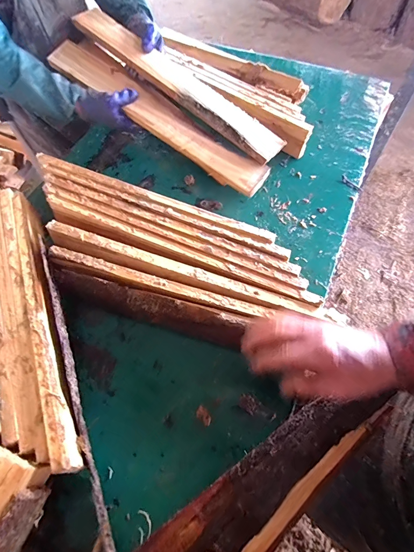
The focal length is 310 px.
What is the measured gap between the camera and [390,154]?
184.1 centimetres

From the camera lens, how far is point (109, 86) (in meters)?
0.68

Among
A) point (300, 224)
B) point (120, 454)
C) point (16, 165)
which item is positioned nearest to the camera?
point (120, 454)

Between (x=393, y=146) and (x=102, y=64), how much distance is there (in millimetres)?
1808

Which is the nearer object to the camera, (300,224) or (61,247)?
(61,247)

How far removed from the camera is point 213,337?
499mm

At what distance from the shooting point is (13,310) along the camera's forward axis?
0.48m

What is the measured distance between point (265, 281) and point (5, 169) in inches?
60.42

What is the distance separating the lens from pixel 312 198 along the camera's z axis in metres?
0.66

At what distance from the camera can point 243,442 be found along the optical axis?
444 mm

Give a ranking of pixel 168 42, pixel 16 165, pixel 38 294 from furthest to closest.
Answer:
pixel 16 165
pixel 168 42
pixel 38 294

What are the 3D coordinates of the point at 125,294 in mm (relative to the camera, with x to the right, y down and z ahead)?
(-130, 29, 498)

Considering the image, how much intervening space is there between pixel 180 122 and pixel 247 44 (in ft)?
6.87

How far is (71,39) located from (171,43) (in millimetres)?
256

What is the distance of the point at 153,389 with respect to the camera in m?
0.49

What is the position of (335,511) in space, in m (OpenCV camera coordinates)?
(0.254, 0.465, 0.619)

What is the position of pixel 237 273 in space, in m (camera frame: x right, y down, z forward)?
(0.048, -0.004, 0.498)

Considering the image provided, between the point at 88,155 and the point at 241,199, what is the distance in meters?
0.38

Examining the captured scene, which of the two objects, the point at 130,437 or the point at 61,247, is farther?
the point at 61,247

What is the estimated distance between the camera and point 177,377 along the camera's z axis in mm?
501

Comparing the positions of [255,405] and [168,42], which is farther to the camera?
[168,42]

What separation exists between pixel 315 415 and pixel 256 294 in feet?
0.60

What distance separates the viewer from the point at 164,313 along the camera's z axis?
0.50 m
